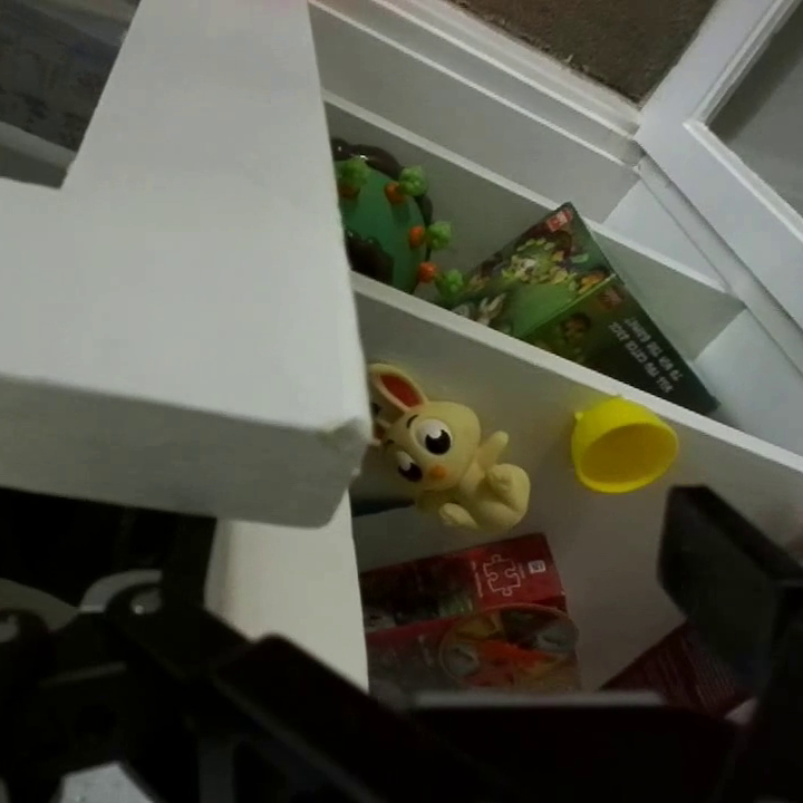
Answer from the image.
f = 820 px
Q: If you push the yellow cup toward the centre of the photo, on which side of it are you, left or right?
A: right
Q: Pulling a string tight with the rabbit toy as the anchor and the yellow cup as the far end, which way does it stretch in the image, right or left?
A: right
